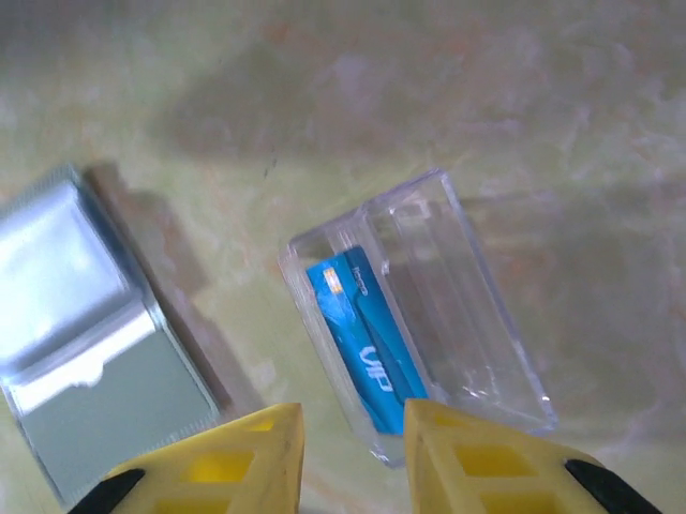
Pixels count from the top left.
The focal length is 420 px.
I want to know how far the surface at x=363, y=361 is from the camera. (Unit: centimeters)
roughly 18.9 centimeters

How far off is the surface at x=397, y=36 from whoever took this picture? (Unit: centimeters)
roughly 21.1 centimeters

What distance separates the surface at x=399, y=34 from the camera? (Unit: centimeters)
roughly 21.1 centimeters

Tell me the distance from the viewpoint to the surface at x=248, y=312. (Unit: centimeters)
roughly 22.0 centimeters

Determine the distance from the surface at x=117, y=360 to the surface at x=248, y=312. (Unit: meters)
roughly 0.074 meters

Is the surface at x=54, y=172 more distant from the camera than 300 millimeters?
no

